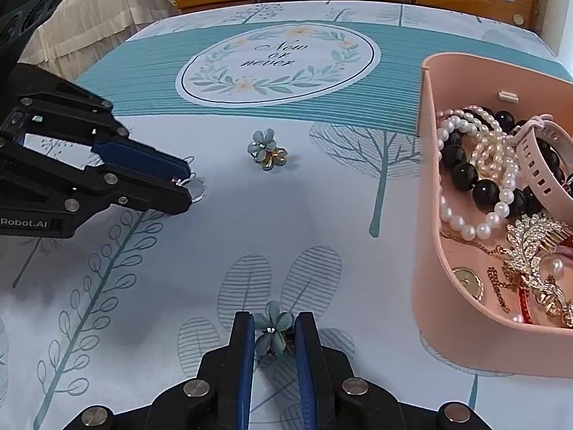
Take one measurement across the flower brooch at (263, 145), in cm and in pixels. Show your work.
Actual size ≈ 2.4 cm
Endpoints: (254, 131), (275, 165)
Size in the image = sqrt((275 - 254)^2 + (165 - 131)^2) = 40 px
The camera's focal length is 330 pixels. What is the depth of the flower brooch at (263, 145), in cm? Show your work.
Depth = focal length * actual size / size in the image = 330 * 2.4 / 40 = 19.8 cm
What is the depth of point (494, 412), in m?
0.10
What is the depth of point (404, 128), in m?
0.20
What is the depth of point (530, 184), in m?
0.13
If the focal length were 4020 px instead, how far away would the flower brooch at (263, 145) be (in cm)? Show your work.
Depth = focal length * actual size / size in the image = 4020 * 2.4 / 40 = 241.2 cm
